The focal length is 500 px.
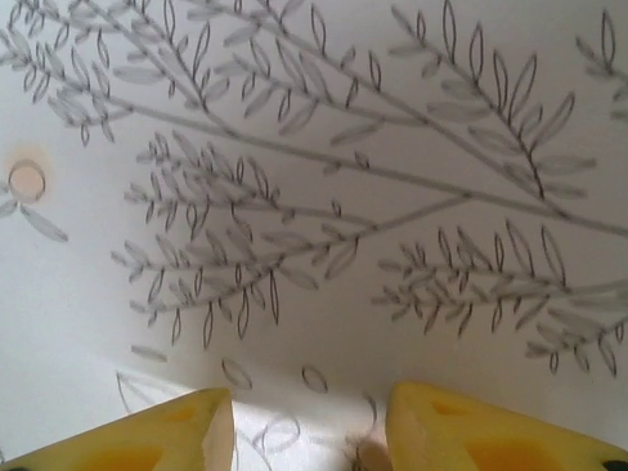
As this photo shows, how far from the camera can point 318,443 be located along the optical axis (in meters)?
0.100

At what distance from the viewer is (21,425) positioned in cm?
11.5

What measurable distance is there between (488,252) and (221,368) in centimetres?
5.5

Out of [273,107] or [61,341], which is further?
[61,341]

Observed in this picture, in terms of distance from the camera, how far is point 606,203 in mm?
79

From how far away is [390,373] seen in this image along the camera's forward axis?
9.3 cm

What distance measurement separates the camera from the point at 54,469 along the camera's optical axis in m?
0.065

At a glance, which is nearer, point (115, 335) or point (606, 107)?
point (606, 107)

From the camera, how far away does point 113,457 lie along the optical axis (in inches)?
2.83

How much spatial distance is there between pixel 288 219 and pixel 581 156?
4.9cm

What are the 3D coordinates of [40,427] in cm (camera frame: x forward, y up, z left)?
(11.4, -4.4, 6.2)

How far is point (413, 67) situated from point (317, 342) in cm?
5.2

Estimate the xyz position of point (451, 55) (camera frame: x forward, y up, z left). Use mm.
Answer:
(79, 29, -22)

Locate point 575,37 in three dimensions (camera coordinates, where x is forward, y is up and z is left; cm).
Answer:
(7.5, 3.0, -4.0)

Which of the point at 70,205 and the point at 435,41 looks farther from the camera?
the point at 70,205

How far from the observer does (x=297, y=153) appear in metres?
0.088

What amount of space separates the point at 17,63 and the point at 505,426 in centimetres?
10.7

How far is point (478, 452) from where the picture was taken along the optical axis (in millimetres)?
73

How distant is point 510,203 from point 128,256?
0.072 metres

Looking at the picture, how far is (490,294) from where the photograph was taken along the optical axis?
8.6cm
